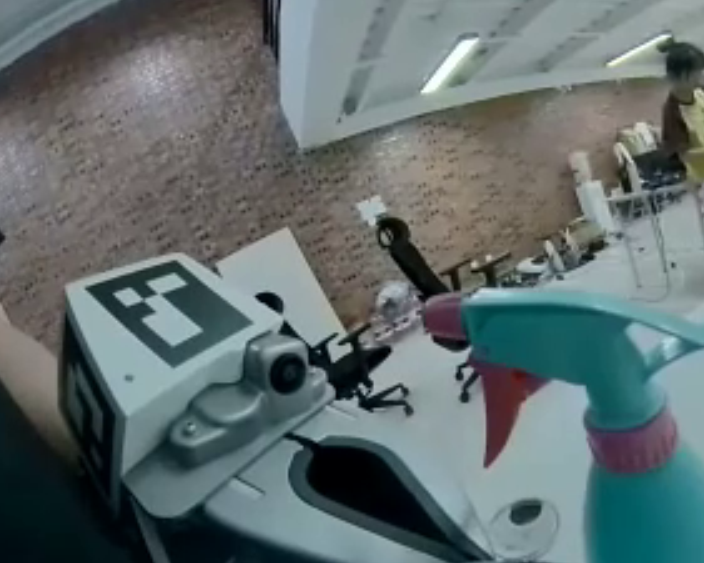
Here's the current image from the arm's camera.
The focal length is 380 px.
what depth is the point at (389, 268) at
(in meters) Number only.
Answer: 4.54
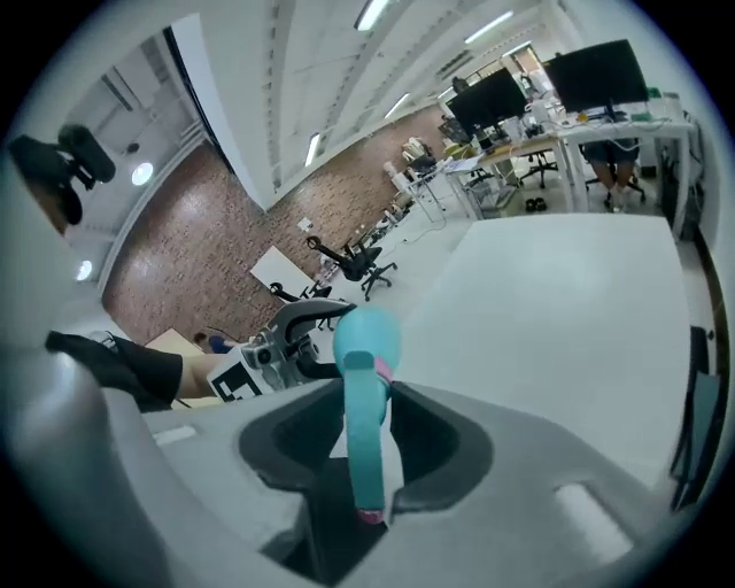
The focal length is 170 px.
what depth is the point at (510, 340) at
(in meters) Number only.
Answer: 0.26
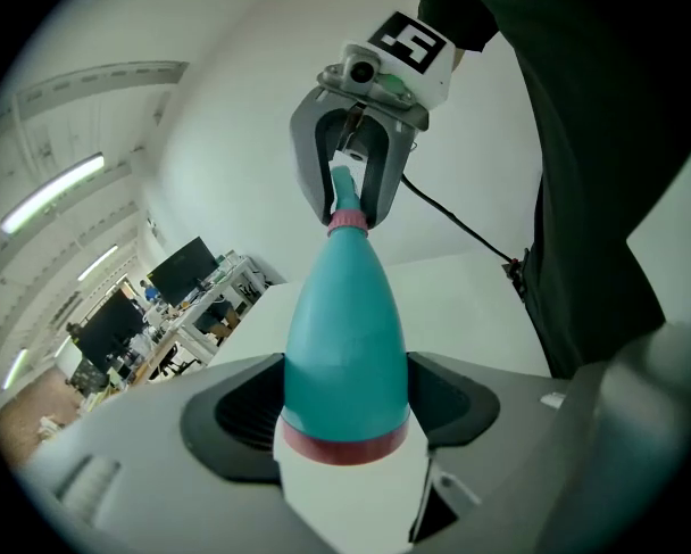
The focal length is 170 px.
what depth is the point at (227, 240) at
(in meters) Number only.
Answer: 1.63
